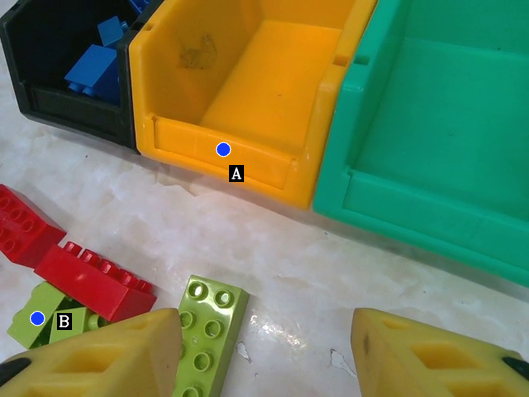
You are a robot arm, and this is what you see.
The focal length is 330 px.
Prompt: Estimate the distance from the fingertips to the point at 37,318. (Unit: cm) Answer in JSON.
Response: {"result_cm": 15.2}

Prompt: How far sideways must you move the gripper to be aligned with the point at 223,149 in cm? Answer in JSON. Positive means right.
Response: {"right_cm": -2.4}

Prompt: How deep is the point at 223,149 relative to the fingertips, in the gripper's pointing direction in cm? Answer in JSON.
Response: {"result_cm": 11.3}

